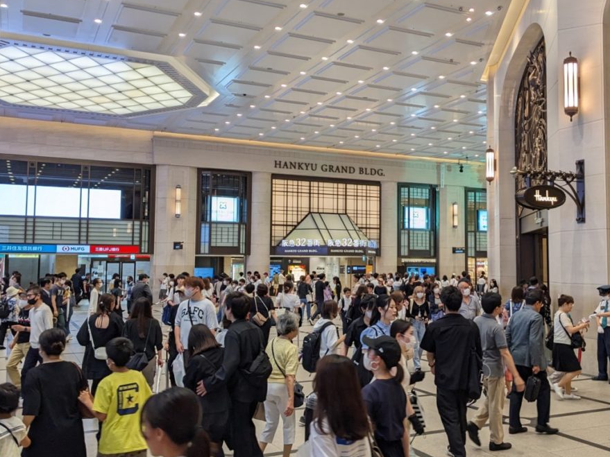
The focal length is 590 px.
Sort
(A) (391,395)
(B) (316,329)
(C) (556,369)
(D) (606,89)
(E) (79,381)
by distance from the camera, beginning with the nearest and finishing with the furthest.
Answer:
1. (A) (391,395)
2. (E) (79,381)
3. (B) (316,329)
4. (C) (556,369)
5. (D) (606,89)

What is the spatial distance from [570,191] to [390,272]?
2293 centimetres

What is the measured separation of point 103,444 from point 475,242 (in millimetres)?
33904

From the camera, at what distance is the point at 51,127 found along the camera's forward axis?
26259 millimetres

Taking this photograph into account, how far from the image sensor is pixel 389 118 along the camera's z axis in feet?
80.0

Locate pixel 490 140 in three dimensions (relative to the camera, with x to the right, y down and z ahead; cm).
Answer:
(525, -249, 1643)

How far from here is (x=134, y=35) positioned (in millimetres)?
15534

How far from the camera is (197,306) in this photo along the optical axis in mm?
6961

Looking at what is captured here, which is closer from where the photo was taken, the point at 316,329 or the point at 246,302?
the point at 246,302

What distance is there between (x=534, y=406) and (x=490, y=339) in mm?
2448

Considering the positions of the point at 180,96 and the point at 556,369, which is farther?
the point at 180,96

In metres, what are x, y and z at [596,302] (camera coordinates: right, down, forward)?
(4.69, 1.18, 9.38)

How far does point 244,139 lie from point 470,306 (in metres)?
20.3

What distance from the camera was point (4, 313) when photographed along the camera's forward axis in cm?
1139

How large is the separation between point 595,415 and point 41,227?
24738 mm

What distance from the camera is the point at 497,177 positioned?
16.0m

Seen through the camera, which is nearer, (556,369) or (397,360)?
(397,360)

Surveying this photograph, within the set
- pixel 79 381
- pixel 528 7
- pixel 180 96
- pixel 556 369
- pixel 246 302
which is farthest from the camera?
pixel 180 96

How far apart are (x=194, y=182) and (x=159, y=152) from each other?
2.20 m

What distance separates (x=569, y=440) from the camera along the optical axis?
6058mm

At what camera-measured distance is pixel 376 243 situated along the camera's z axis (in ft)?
108

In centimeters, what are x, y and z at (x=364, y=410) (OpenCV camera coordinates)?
(28, 85, 273)

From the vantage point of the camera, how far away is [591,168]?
9.55m
